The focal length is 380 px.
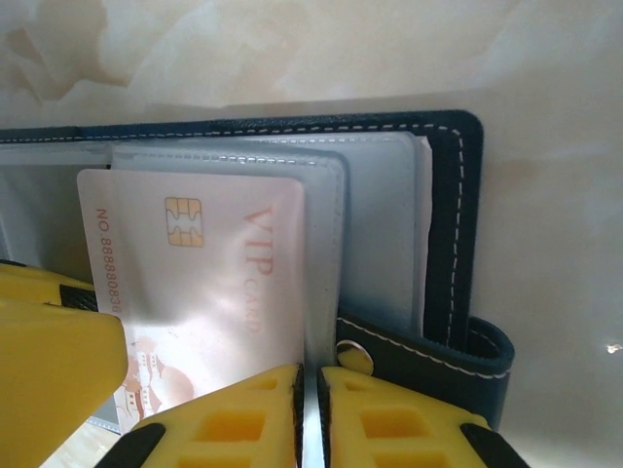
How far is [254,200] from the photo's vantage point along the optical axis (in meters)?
0.078

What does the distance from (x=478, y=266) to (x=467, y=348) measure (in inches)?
0.66

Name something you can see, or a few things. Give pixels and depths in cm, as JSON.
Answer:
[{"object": "pale credit card", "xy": [204, 263], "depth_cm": 8.6}]

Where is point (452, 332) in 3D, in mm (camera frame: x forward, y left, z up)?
(77, -28, -19)

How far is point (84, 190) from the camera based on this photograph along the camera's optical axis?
93 millimetres

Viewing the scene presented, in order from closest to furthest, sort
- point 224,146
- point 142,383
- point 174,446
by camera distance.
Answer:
1. point 174,446
2. point 224,146
3. point 142,383

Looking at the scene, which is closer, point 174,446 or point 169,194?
point 174,446

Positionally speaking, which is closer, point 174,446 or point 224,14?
point 174,446

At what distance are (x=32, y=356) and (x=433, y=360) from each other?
0.073m

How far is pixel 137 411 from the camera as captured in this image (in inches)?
4.34

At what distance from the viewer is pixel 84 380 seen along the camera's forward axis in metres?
0.080

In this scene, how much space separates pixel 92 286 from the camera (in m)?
0.112

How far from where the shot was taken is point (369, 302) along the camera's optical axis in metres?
0.078

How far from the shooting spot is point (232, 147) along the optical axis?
0.079 m

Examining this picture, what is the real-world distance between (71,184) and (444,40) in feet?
0.321

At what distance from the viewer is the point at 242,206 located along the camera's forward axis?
79 millimetres

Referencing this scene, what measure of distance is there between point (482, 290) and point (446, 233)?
1.7cm

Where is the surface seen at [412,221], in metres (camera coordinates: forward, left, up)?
(0.072, -0.019, 0.003)
